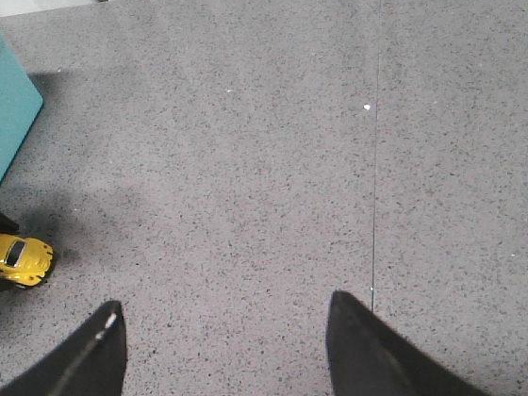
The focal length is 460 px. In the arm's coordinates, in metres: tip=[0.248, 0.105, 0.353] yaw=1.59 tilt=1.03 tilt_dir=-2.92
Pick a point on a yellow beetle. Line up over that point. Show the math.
Yellow beetle: pixel (13, 257)
Where the gripper would land: below the image
Error right in the image: about -0.264 m
Error up in the image: about 0.168 m
Image right, in the arm's axes = (cos(yaw), sin(yaw)) = (cos(1.59), sin(1.59)) = (-0.019, 1.000)
Image up, in the arm's axes = (-sin(yaw), cos(yaw)) = (-1.000, -0.019)
Move = error right * image right + error up * image up = -0.264 * (-0.019, 1.000) + 0.168 * (-1.000, -0.019) = (-0.163, -0.267) m
New position = tip + move = (0.248, 0.105) + (-0.163, -0.267) = (0.085, -0.162) m
Length of the move = sqrt((-0.163)^2 + (-0.267)^2) = 0.313 m
Lined up to begin with (within 0.02 m)? 0.313 >= 0.02, so no
